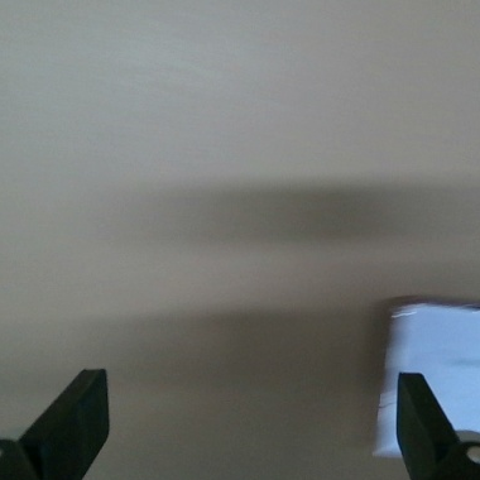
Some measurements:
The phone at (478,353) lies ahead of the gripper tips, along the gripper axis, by 9 cm.
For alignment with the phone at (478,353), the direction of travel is right.
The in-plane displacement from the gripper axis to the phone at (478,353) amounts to 11 cm right and 3 cm down.
